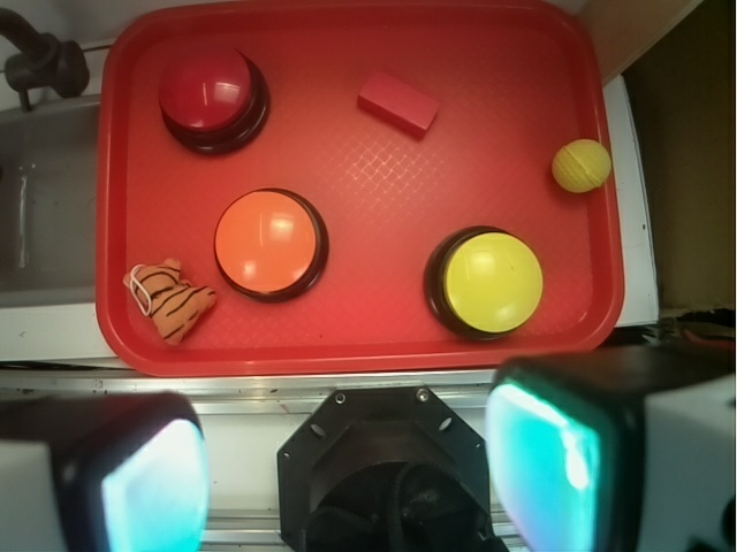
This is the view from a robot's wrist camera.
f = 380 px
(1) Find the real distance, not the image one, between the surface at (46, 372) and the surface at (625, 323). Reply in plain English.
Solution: Straight-line distance, the surface at (46, 372) to the surface at (625, 323): 48.0 centimetres.
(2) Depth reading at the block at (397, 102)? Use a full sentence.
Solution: Seen from the camera, the block at (397, 102) lies at a depth of 29.3 centimetres.
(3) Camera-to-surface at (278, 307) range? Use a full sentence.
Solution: The camera sees the surface at (278, 307) at a depth of 29.6 centimetres.
